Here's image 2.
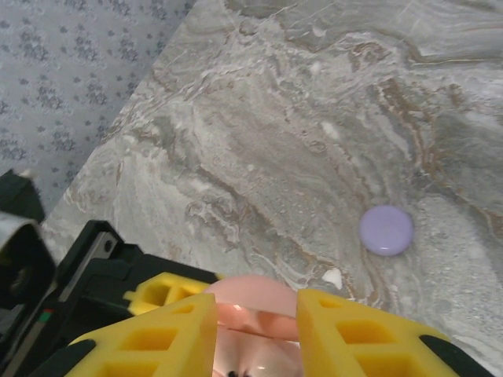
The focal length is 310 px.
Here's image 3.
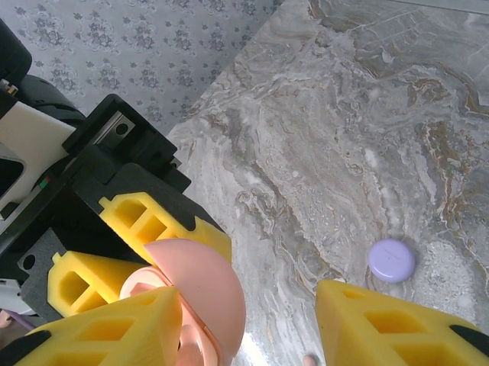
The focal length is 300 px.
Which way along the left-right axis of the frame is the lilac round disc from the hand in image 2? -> Right
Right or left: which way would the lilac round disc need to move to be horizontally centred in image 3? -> Left
